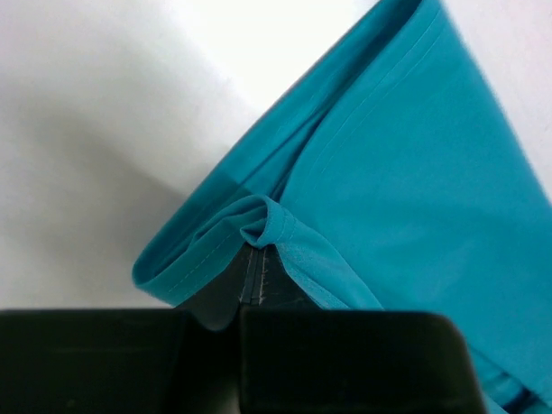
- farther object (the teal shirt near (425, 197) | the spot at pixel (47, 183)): the teal shirt near (425, 197)
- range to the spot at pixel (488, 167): 8.5 in
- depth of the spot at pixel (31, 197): 5.9 in
